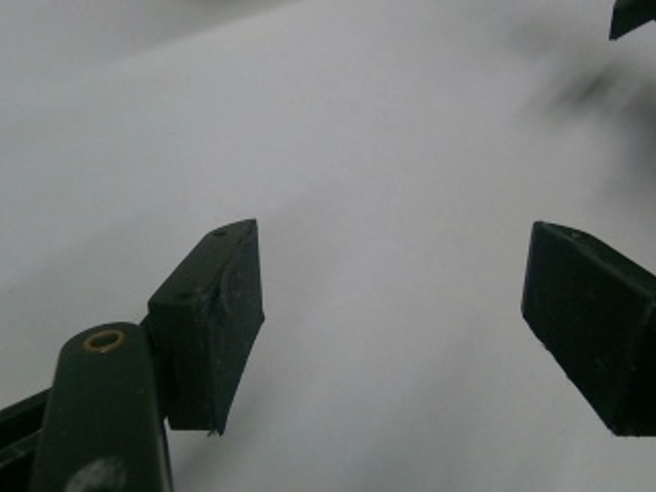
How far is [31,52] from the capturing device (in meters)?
0.178

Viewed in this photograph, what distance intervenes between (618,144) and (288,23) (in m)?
0.237

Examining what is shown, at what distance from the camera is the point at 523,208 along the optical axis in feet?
0.778

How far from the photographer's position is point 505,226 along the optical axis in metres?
0.226

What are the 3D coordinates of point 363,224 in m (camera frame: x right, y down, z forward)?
(0.016, -0.009, 0.196)

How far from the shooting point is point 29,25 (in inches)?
7.22

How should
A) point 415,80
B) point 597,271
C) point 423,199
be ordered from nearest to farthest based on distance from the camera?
point 597,271
point 423,199
point 415,80

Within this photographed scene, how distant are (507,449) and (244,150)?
162 mm

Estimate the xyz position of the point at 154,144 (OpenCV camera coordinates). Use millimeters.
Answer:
(-68, -40, 178)

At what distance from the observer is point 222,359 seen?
0.079 metres

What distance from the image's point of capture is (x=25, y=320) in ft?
0.449

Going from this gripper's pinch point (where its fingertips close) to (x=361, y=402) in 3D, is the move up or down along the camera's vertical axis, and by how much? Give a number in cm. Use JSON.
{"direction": "down", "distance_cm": 5.5}

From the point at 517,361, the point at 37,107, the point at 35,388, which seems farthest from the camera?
the point at 517,361

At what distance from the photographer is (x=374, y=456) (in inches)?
6.03

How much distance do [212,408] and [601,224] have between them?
0.258 meters

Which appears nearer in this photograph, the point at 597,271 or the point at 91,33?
the point at 597,271

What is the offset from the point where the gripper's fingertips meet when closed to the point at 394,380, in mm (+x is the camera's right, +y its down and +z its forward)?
(10, 49, 57)

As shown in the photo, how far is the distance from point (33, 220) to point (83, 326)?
0.133 feet

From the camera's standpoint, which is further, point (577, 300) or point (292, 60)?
point (292, 60)

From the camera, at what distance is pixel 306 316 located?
0.168 metres

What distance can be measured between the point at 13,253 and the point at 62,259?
0.014 m

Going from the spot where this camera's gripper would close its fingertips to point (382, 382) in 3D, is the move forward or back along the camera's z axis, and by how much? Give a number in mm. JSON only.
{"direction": "forward", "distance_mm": 55}

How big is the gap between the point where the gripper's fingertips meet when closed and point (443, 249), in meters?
0.102

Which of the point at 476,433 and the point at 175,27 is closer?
the point at 476,433

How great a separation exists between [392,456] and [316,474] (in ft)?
0.093

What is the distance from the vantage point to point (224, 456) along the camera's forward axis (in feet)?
0.453

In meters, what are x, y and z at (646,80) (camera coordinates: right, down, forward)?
(0.268, -0.139, 0.358)
